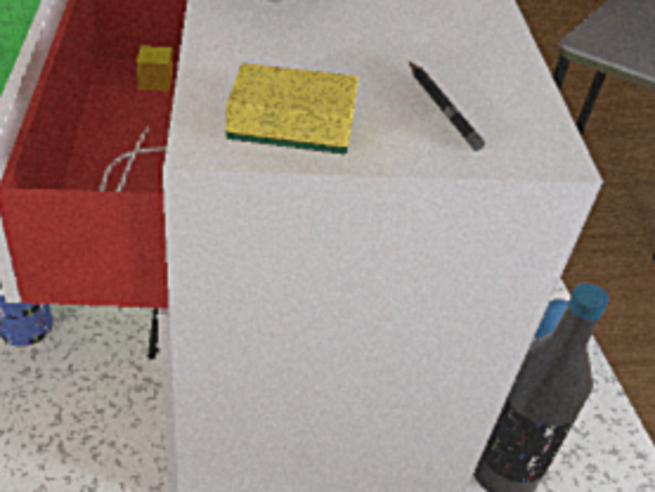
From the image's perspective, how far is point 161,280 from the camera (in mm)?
646

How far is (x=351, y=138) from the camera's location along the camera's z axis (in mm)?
603

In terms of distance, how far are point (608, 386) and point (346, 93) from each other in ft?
2.190

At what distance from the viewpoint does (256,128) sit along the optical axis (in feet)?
1.896

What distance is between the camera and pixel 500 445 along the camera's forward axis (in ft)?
2.950

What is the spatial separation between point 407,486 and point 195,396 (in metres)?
0.265

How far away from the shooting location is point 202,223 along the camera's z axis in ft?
1.942

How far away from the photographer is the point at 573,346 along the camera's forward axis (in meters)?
0.796

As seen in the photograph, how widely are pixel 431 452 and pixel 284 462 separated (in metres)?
0.146

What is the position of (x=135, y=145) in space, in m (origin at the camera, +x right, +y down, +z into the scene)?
(-0.204, -0.107, 0.825)

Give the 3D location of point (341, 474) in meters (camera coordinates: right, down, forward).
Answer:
(0.012, 0.238, 0.847)

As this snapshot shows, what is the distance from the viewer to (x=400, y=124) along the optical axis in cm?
62.2

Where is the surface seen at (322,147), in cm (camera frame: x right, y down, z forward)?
(-0.5, -7.1, 58.4)

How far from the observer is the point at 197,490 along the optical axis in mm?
864

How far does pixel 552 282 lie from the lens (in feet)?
2.158
